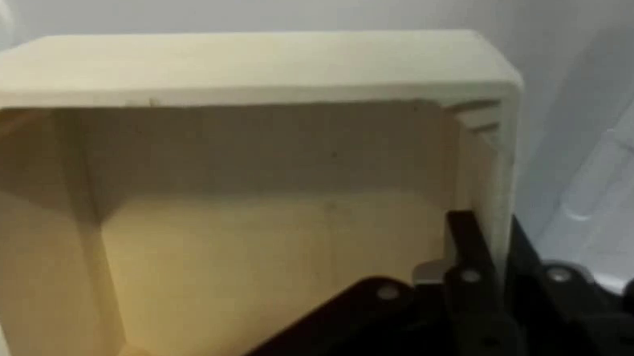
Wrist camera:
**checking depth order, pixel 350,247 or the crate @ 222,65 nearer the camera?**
crate @ 222,65

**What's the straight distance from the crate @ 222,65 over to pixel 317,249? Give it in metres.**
0.091

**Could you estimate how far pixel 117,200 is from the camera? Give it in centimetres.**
21.4

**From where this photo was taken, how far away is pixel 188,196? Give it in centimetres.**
21.2

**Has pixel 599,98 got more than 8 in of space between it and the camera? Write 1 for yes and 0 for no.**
1

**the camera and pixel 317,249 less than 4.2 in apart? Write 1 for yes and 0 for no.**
0

